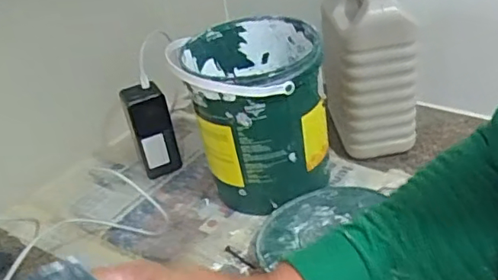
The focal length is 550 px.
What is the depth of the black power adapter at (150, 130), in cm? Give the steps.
Edge pixels: (136, 84), (167, 174)
Actual size ≈ 13.7 cm
Size in pixels = sqrt((167 - 136)^2 + (174 - 84)^2) = 95 px
Depth = focal length * actual size / size in pixels = 550 * 13.7 / 95 = 79.3 cm
